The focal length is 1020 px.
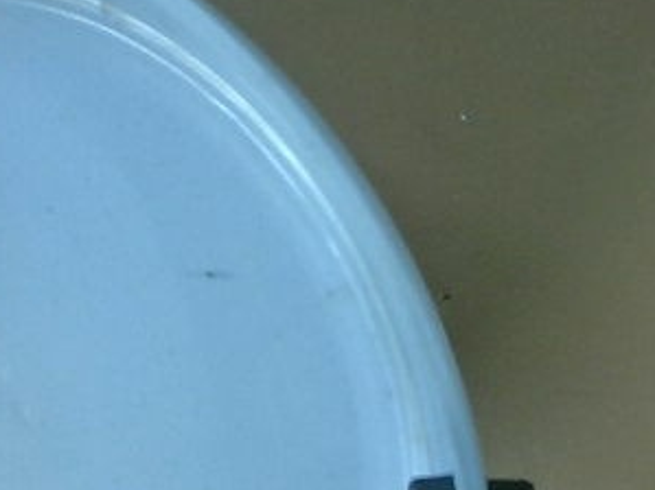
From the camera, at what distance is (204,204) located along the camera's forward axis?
17.2 cm

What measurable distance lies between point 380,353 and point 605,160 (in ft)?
0.359

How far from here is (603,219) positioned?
25.0cm

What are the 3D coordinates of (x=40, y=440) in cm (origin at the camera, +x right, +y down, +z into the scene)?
(-5.5, 3.7, 20.3)

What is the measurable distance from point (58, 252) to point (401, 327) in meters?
0.070

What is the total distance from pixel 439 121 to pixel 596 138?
39mm

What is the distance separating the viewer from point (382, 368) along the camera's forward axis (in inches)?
6.45

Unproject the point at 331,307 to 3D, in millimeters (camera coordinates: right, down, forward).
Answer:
(1, 10, 167)

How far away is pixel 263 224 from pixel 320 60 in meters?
0.092

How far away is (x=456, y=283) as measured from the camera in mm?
259

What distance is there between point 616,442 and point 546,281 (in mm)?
47

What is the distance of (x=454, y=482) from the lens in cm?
15.4

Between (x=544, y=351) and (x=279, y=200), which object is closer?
(x=279, y=200)

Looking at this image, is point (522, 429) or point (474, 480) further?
point (522, 429)

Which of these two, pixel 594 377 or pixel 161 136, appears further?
pixel 594 377

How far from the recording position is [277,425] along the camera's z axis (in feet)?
0.588

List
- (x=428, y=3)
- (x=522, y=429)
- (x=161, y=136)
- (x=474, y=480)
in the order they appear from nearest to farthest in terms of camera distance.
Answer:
(x=474, y=480) < (x=161, y=136) < (x=428, y=3) < (x=522, y=429)

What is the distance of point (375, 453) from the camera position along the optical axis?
171mm

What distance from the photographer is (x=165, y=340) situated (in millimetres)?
184

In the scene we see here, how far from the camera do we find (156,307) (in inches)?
7.20

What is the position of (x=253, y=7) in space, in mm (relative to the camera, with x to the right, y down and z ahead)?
(-18, -59, 249)

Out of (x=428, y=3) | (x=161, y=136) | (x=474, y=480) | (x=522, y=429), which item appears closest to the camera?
(x=474, y=480)

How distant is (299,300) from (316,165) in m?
0.026
